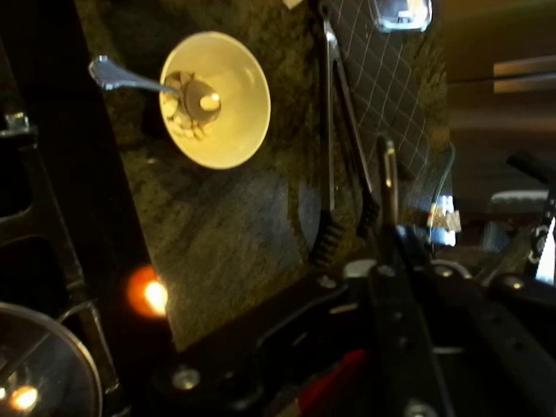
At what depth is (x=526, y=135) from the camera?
5.915 ft

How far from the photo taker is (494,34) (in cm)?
167.1

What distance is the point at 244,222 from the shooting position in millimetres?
506

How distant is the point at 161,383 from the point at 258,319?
27mm

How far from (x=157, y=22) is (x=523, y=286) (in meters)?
0.396

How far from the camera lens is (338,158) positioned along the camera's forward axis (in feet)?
2.011

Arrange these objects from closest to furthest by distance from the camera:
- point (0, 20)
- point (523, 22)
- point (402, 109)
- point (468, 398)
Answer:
point (468, 398) < point (0, 20) < point (402, 109) < point (523, 22)

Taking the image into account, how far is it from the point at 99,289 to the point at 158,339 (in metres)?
0.086

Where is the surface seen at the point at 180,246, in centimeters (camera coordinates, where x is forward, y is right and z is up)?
(44.7, -10.0, -3.9)

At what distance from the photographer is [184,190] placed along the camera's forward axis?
1.452ft

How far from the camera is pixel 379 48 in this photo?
614 mm

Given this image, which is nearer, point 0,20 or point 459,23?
point 0,20

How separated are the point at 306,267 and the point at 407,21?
40.8cm

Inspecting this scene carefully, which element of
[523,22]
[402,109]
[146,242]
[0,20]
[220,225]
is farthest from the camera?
[523,22]

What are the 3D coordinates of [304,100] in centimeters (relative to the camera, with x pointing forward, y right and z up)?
(54.8, 3.4, 14.0)

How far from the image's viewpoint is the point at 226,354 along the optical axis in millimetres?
92

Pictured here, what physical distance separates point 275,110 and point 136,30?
0.592 ft

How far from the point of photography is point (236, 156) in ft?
1.404

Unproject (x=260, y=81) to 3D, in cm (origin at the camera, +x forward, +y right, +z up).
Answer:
(41.2, -1.6, 12.2)

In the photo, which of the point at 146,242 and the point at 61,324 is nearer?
the point at 61,324

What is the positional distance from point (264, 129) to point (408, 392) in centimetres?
37.4

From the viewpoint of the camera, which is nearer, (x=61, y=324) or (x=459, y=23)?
(x=61, y=324)

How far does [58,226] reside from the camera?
0.365 metres
